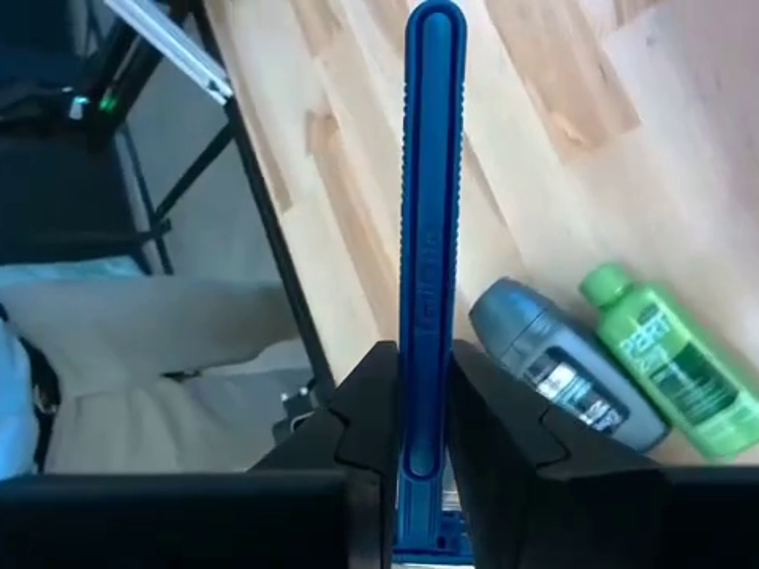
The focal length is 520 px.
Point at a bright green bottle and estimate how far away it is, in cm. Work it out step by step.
Pixel: (677, 372)
Edges: (643, 387), (703, 333)
Span in the image = √((703 − 643)² + (387 − 333)²) = 81 px
Actual span ≈ 3.5 cm
Distance = focal length × actual span / span in the image = 520 × 3.5 / 81 = 22.5 cm
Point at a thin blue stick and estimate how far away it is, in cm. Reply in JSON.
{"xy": [430, 188], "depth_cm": 8.1}
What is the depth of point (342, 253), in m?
0.386
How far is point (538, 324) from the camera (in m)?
0.253
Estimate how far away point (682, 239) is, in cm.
24.2
